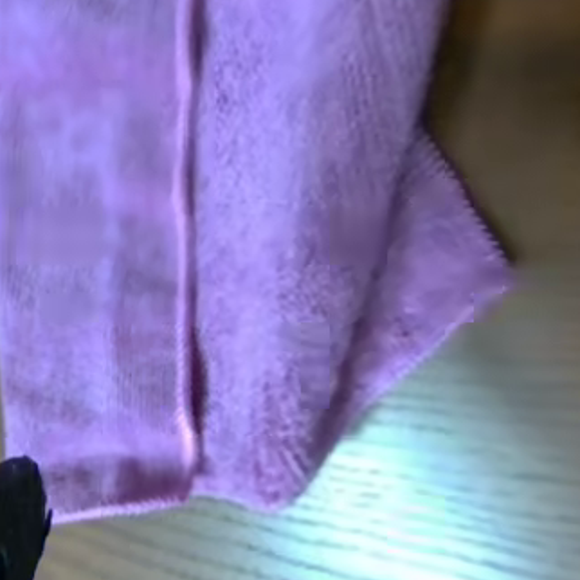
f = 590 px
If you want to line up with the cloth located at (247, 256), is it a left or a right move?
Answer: Left
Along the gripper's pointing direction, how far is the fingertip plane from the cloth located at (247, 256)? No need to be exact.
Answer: About 10 cm
